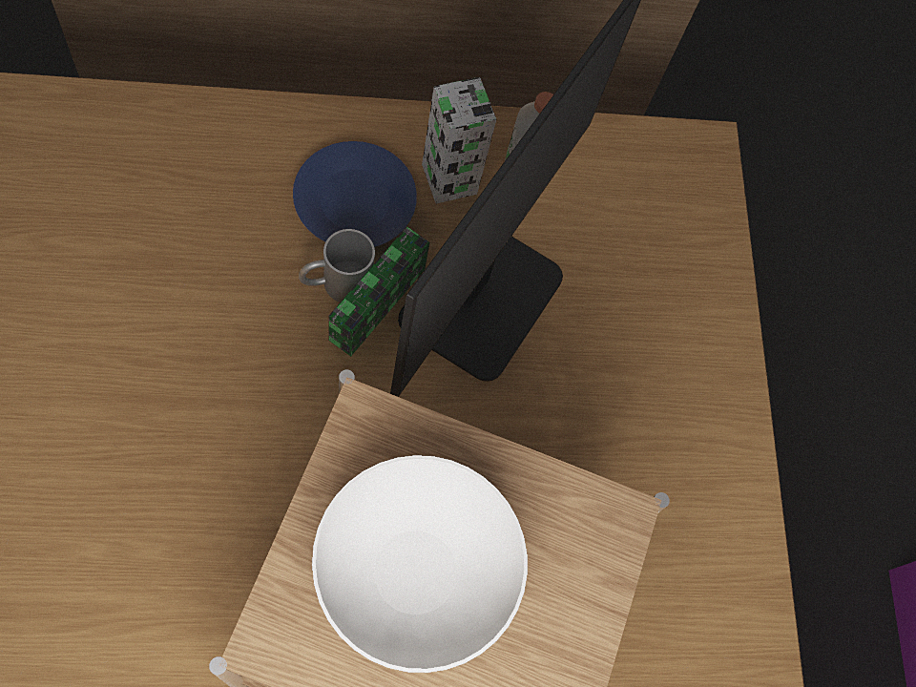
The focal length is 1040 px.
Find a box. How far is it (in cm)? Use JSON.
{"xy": [378, 291], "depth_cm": 140.1}
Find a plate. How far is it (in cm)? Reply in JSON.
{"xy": [355, 192], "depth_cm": 154.9}
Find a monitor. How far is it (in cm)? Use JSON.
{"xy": [489, 229], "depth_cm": 117.8}
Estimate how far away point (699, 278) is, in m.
1.57
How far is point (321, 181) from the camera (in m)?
1.55
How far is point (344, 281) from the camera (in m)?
1.42
